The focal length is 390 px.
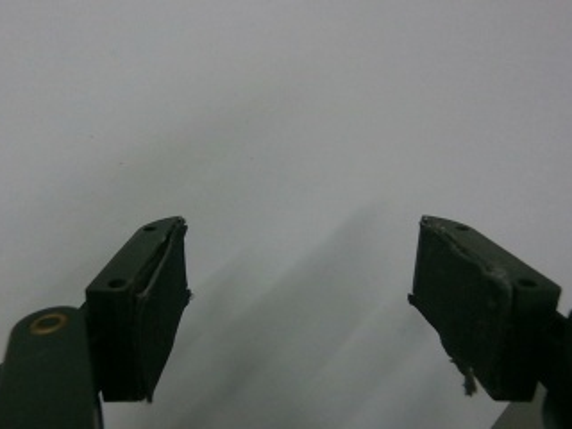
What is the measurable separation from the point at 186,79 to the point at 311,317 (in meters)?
0.12

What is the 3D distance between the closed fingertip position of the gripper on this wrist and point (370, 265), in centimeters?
7.1

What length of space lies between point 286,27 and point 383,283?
0.13 meters

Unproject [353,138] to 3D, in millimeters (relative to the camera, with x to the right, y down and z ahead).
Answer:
(31, -36, 185)

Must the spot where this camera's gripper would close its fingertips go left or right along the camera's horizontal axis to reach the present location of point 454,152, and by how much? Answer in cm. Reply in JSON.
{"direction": "right", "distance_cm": 7.9}

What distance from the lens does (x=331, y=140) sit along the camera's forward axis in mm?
182

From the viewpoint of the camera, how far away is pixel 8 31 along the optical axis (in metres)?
0.17

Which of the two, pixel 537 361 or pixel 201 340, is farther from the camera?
pixel 201 340

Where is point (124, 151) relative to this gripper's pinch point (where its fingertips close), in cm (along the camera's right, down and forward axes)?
(-7.4, -3.5, 4.8)

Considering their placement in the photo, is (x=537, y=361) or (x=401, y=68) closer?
(x=537, y=361)

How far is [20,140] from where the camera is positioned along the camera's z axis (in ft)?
0.51

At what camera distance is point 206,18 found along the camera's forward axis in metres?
0.19

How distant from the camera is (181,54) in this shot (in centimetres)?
18.0

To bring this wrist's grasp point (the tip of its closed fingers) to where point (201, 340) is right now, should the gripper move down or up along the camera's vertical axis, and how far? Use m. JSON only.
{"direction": "down", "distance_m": 0.043}

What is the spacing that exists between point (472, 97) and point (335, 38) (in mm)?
78

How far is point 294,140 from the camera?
0.585ft

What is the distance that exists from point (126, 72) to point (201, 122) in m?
0.04

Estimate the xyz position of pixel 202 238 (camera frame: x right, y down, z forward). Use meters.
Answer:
(-0.035, 0.010, 0.163)

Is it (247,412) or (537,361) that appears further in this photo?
(247,412)

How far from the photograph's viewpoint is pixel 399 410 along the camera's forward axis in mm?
160

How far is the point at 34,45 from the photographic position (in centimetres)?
17.1

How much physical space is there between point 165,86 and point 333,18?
0.09 m

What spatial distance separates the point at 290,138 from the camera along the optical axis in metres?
0.18

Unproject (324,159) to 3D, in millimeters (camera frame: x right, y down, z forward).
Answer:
(17, -25, 180)

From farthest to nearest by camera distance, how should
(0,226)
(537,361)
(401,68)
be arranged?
(401,68) > (0,226) > (537,361)

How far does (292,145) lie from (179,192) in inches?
2.15

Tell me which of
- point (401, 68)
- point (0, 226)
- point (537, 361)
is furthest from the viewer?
point (401, 68)
